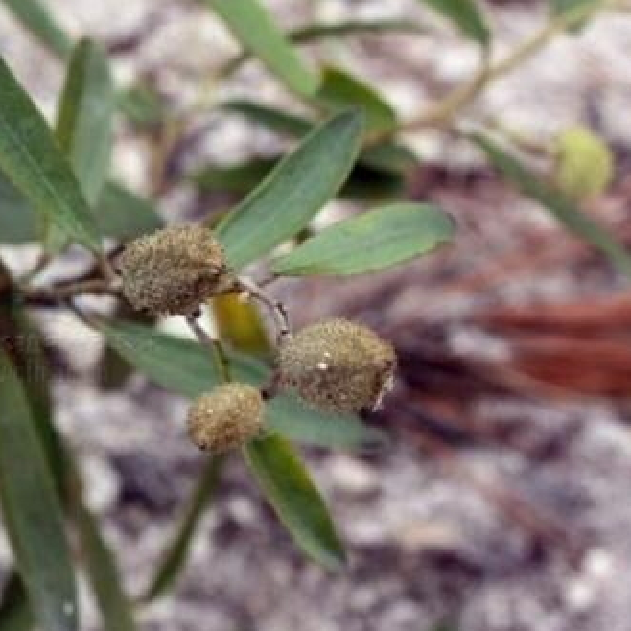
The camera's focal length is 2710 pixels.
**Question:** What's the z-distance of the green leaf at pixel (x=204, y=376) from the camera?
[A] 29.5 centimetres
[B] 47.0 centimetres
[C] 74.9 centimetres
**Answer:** [A] 29.5 centimetres

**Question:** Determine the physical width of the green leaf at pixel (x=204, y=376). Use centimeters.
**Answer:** 0.7 centimetres.

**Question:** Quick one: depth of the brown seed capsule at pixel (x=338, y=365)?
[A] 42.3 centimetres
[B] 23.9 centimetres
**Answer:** [B] 23.9 centimetres

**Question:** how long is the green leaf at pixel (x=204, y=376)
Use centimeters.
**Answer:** 3.2 centimetres.

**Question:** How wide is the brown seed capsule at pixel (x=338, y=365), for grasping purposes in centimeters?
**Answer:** 1.0 centimetres.

